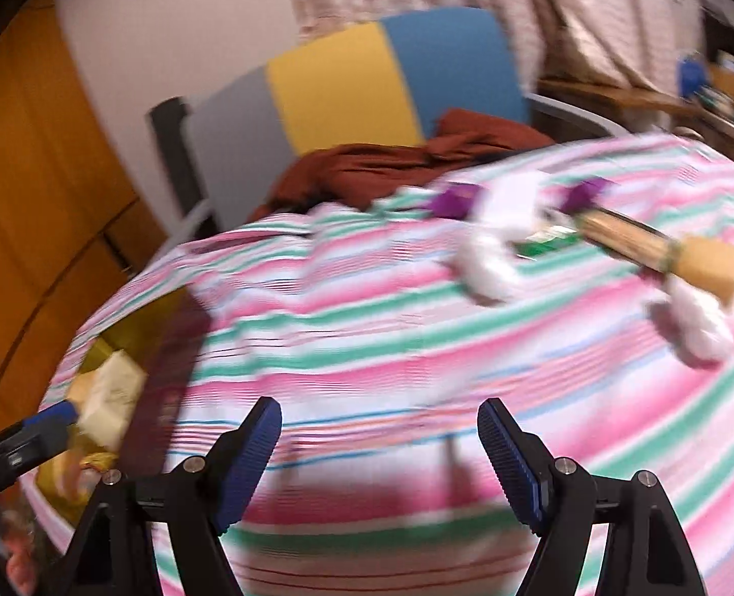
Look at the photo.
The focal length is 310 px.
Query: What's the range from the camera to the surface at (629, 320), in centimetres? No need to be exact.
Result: 16 centimetres
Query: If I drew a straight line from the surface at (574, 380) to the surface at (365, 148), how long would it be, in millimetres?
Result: 383 millimetres
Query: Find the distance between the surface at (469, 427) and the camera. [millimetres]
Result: 153 millimetres
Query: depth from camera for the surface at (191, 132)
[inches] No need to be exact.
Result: 34 inches
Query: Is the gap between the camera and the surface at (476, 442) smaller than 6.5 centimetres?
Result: No
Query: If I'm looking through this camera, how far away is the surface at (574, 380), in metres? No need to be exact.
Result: 0.15 metres
